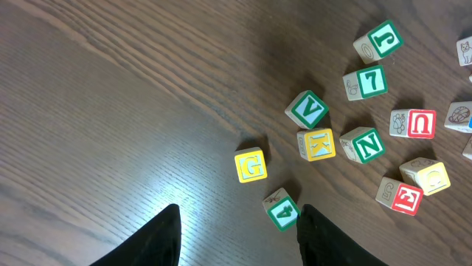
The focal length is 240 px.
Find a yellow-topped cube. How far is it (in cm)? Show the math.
Pixel: (249, 161)
Edges: (247, 149), (253, 180)
Size in pixels = sqrt((253 - 247)^2 + (180 - 149)^2) = 32 px
Physical size: about 3.3 cm
Distance = focal length * physical size / size in pixels = 240 * 3.3 / 32 = 24.8 cm
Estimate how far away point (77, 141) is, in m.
0.275
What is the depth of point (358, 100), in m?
0.280
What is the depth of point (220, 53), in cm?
27.3
